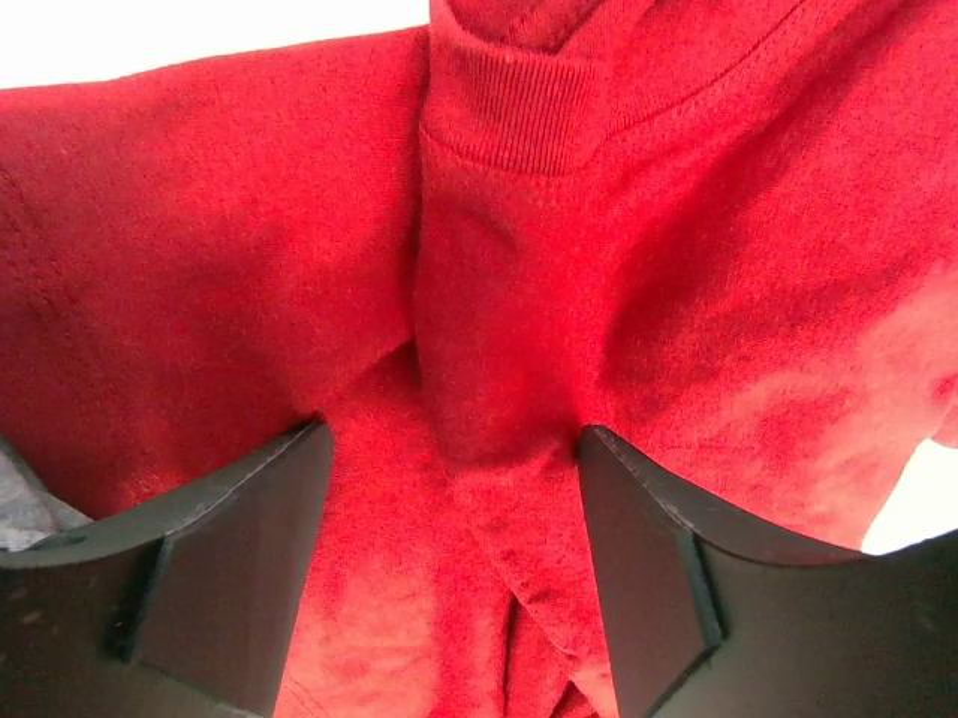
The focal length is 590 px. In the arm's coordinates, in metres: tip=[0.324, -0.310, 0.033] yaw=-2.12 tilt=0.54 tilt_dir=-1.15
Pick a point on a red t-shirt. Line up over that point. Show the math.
Red t-shirt: at (481, 235)
Going straight down, the gripper lands at: (451, 434)
Offset right in the picture ≈ 0.001 m
Offset up in the picture ≈ 0.054 m
Picture right, in the arm's axes = (cos(yaw), sin(yaw)) = (cos(-2.12), sin(-2.12)) = (-0.522, -0.853)
Picture up, in the arm's axes = (-sin(yaw), cos(yaw)) = (0.853, -0.522)
Move = offset right · picture right + offset up · picture up = 0.001 · (-0.522, -0.853) + 0.054 · (0.853, -0.522) = (0.046, -0.029) m
Goal = tip + move = (0.324, -0.310) + (0.046, -0.029) = (0.370, -0.339) m
Length of the move = √(0.046² + (-0.029)²) = 0.054 m
Lined up to begin with (within 0.02 m)? 0.054 ≥ 0.02, so no
